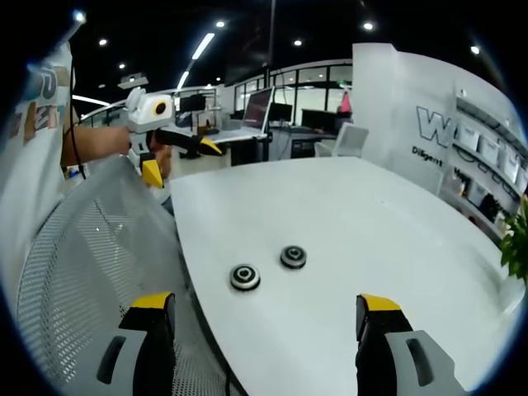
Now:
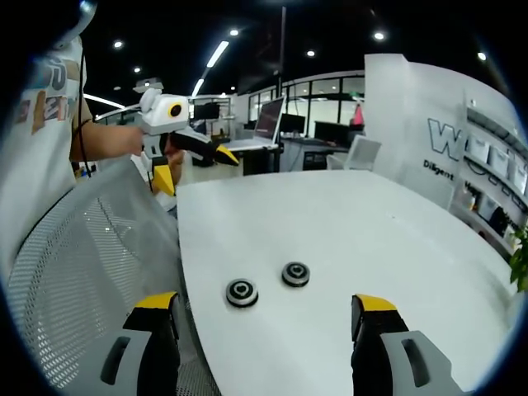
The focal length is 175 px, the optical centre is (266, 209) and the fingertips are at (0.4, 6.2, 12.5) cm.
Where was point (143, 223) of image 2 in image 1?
[138, 218]
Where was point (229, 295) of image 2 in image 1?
[233, 280]
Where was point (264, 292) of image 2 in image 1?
[265, 275]
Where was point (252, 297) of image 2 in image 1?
[255, 281]
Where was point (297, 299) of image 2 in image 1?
[296, 281]
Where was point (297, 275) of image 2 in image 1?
[295, 257]
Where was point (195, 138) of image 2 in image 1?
[179, 133]
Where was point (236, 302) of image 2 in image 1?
[240, 286]
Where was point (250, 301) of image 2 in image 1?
[253, 284]
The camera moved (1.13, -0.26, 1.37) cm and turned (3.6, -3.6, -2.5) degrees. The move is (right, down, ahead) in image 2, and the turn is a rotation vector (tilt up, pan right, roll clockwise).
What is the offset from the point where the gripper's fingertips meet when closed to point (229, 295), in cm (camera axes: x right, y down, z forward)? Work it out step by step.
Match in image 1: (233, 280)
Lens distortion: small
Corrected for the turn = (233, 280) rotated by (-3.6, 3.6, 2.5) degrees = (240, 291)
Parallax in x = 240 - 229 = 11 px
Pixels from centre = 240 - 266 = -26 px
Depth = (focal length * move right - pixels from centre * move ahead) / parallax = (175 * 1.13 - (-26) * 1.37) / 11 = (197.75 - (-35.62)) / 11 = 233.37 / 11 = 21.2 cm
Right of the camera ~ -4.9 cm
Down from the camera ~ 11.6 cm
From the fingertips = (right, down, depth) - fingertips = (-4.9, 11.6, 21.2) - (0.4, 6.2, 12.5) = (-5.3, 5.4, 8.7) cm
Between the fingers? no
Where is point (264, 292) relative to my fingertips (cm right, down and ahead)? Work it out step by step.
Match in image 1: (265, 275)
Lens distortion: small
Corrected for the turn = (265, 275) rotated by (-3.6, 3.6, 2.5) degrees = (273, 288)
Parallax in x = 273 - 264 = 9 px, too small to triangulate
Estimated depth ~ 23.2 cm
Right of the camera ~ -0.2 cm
Down from the camera ~ 11.9 cm
From the fingertips = (right, down, depth) - fingertips = (-0.2, 11.9, 23.2) - (0.4, 6.2, 12.5) = (-0.6, 5.7, 10.7) cm
Between the fingers? no
